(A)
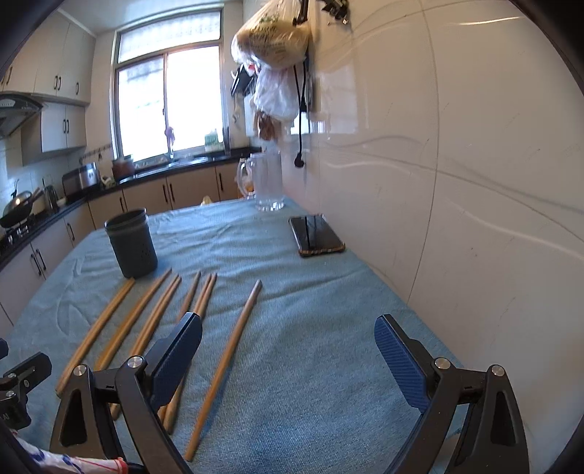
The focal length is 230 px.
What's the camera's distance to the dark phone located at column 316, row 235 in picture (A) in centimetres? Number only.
41.3
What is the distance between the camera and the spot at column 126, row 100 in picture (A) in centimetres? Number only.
137.8
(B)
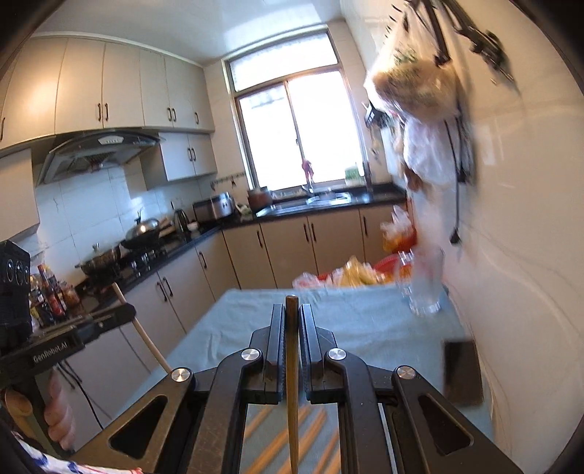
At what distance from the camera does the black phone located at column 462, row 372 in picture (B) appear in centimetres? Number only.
26.4
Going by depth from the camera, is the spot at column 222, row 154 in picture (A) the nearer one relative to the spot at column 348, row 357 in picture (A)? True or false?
False
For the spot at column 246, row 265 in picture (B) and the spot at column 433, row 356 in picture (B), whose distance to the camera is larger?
spot at column 246, row 265 in picture (B)
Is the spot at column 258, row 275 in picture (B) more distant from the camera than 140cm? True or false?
True
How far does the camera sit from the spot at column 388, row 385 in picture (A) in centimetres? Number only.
15.9
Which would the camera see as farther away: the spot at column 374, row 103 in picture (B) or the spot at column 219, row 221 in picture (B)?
spot at column 219, row 221 in picture (B)
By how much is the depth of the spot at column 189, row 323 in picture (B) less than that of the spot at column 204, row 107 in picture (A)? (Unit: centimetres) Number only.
36.7
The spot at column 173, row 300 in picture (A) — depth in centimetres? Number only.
27.5
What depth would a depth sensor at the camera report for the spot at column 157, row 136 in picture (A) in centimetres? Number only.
168.0
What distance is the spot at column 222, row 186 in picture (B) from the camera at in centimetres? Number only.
223.4
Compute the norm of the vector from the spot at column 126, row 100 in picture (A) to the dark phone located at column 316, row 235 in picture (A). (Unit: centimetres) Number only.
240.3
